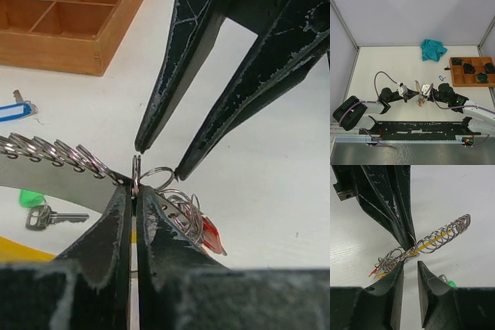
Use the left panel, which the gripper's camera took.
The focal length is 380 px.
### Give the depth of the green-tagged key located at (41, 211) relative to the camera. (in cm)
32 centimeters

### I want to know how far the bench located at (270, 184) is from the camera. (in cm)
34 centimeters

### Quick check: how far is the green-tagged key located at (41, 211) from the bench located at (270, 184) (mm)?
202 millimeters

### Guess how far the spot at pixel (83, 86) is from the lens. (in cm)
43 centimeters

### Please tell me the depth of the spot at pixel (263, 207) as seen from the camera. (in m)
0.33 meters

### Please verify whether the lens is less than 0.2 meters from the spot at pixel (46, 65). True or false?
false

